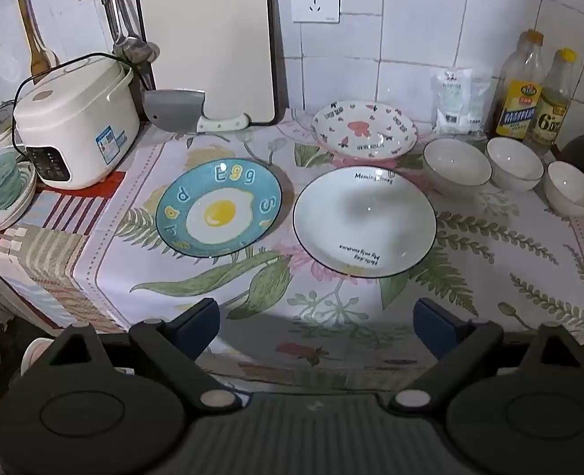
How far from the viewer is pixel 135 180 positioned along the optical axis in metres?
0.59

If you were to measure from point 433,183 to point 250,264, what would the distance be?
305 millimetres

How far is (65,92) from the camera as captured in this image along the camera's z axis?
1.496 feet

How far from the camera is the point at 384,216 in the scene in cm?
48.4

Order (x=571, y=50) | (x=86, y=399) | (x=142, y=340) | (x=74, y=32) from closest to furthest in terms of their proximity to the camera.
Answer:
(x=86, y=399)
(x=142, y=340)
(x=571, y=50)
(x=74, y=32)

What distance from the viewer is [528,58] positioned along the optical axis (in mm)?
427

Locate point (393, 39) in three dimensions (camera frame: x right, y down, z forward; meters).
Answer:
(0.182, -0.366, 0.511)

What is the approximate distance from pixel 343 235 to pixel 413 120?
13.70 inches

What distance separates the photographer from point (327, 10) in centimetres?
48.3

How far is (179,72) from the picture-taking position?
0.59m

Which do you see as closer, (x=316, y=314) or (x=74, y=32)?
(x=316, y=314)

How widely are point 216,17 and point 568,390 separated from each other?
65.5 centimetres

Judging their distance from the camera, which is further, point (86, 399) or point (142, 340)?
point (142, 340)

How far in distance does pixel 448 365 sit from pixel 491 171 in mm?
491

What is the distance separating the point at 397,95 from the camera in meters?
0.61

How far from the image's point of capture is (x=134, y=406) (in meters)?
0.06

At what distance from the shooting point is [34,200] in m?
0.60

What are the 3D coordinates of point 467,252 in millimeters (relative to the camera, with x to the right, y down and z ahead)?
(256, 23, 436)

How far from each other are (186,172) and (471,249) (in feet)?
1.57

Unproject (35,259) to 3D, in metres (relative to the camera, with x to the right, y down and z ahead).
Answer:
(-0.505, 0.048, 0.505)

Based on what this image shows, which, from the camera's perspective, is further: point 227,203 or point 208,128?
point 208,128

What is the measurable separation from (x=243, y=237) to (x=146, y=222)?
0.18 m

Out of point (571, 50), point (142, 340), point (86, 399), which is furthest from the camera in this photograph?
point (571, 50)
